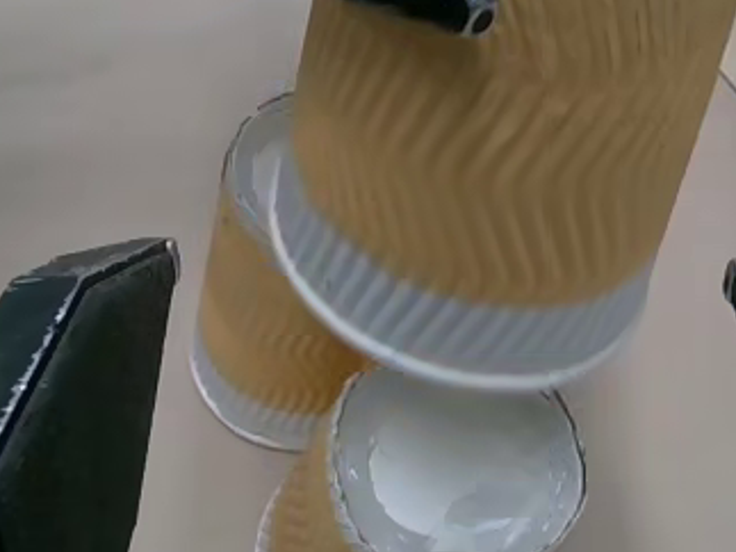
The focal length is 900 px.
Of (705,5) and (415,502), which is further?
(415,502)

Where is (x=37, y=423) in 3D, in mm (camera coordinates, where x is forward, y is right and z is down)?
(65, -23, 10)

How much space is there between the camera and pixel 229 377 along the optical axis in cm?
24.9

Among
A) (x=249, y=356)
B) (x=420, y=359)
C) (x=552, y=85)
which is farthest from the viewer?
(x=249, y=356)

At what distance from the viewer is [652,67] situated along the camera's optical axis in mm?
116

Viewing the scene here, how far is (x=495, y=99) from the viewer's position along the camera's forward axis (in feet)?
0.380

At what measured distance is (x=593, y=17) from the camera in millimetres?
107

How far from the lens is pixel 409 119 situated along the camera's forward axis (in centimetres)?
12.2

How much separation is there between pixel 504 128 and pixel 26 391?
7.3cm

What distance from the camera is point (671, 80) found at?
12.1 centimetres

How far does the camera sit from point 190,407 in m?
0.268

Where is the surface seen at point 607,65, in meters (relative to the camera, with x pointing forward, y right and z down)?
(0.113, 0.031, -0.027)

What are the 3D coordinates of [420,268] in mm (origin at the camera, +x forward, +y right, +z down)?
(138, 8, -1)

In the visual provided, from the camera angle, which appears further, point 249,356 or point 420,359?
point 249,356

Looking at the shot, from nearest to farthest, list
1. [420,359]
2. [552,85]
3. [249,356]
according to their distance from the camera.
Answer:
1. [552,85]
2. [420,359]
3. [249,356]

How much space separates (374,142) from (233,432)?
0.157 metres

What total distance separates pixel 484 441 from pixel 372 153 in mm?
66

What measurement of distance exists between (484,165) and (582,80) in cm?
1.8

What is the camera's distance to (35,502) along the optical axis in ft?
0.212

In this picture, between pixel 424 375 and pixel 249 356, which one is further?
pixel 249 356

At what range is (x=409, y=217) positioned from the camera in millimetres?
133

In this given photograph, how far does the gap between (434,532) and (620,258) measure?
0.059 m
